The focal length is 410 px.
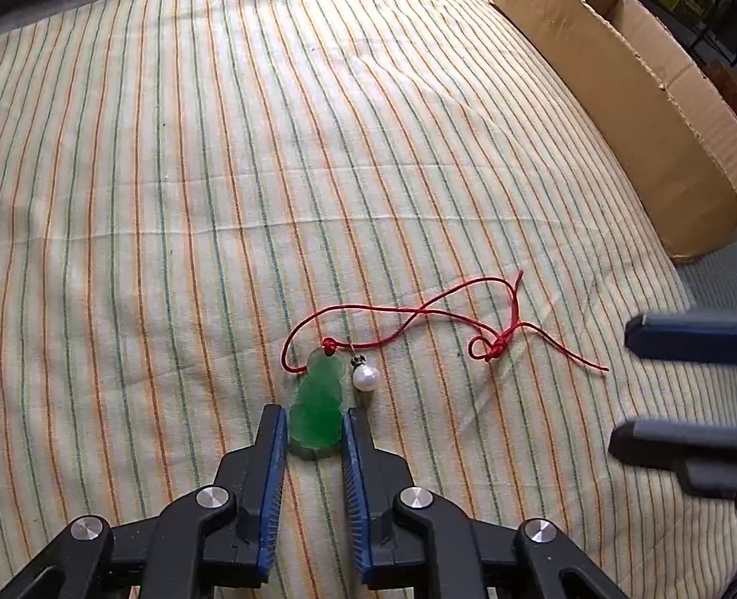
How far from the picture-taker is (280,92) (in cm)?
16.3

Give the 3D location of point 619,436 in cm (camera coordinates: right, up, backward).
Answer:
(6.6, -3.4, -8.7)

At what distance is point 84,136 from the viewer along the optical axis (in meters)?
0.132

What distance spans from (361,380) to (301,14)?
20.2cm

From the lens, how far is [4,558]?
0.072 meters

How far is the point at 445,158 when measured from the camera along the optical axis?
0.169 meters

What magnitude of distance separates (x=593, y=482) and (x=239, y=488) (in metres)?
0.135

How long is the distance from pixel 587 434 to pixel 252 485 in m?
0.129

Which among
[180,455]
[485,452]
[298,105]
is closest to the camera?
[180,455]

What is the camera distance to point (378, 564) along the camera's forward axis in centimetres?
6.5

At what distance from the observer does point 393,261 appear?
5.69 inches

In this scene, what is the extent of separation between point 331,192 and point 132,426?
4.17 inches

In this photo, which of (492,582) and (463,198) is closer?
(492,582)

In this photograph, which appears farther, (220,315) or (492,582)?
(220,315)

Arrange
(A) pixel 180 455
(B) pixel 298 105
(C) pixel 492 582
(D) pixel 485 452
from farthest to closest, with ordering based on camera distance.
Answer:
1. (B) pixel 298 105
2. (D) pixel 485 452
3. (A) pixel 180 455
4. (C) pixel 492 582

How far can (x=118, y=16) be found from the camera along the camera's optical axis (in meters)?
0.164

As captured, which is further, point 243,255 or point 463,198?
point 463,198

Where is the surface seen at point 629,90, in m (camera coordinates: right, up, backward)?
(0.155, 0.119, -0.179)

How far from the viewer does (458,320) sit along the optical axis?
0.142 m

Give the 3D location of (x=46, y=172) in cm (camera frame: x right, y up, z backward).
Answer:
(-12.6, 5.3, -12.2)

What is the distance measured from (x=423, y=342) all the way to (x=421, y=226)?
44mm

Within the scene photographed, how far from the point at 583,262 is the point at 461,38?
0.524 ft

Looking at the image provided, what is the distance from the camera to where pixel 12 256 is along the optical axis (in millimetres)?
108
